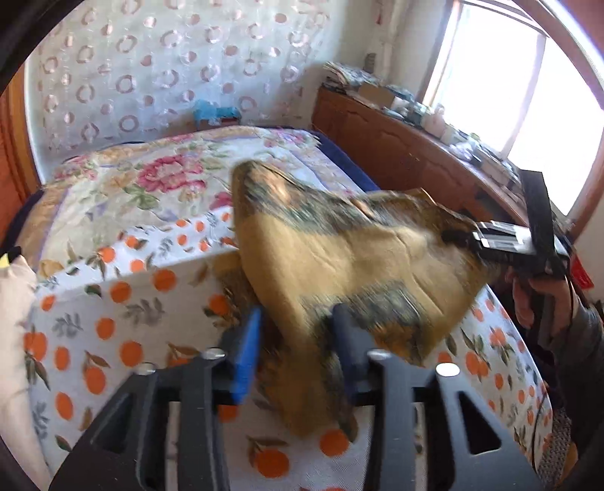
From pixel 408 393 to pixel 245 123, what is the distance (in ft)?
6.331

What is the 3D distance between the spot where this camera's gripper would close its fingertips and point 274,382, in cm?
4.7

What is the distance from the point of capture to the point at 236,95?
1.409m

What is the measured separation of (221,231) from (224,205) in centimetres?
24.6

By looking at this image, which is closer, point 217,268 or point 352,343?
point 352,343

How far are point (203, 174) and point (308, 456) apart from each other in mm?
807

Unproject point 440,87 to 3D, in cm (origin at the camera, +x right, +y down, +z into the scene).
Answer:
(110.2, -129.5, 118.8)

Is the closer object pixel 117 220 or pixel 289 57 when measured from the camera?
pixel 117 220

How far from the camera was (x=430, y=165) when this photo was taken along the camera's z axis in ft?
3.644

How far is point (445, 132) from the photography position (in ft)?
3.779

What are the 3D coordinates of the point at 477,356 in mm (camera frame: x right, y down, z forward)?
(190, 106, 175)

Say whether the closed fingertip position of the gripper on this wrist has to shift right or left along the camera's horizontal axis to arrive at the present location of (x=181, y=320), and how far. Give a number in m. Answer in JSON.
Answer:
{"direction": "left", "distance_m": 0.083}

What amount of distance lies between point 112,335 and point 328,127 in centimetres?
198.0

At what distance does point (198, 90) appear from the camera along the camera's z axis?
4.107ft

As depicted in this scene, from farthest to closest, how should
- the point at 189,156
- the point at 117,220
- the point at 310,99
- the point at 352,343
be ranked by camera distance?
the point at 310,99 > the point at 189,156 > the point at 117,220 > the point at 352,343

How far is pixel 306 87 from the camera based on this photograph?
62.27 inches

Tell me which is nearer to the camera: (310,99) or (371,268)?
(371,268)

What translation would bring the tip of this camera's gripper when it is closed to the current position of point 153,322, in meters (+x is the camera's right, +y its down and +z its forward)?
(-0.104, 0.014, 0.012)

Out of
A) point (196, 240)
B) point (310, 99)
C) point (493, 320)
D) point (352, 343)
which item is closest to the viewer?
point (352, 343)

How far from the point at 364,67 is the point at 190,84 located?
4.905 feet

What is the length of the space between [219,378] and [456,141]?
1694 millimetres

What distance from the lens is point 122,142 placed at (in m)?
1.189

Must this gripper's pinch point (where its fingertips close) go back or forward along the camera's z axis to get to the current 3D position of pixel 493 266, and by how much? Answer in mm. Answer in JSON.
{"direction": "forward", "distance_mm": 53}

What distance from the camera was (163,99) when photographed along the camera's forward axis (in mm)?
1154

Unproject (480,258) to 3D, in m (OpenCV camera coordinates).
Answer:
(0.196, 0.003, 0.194)

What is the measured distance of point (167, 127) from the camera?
4.338ft

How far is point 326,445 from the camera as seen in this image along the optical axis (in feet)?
0.372
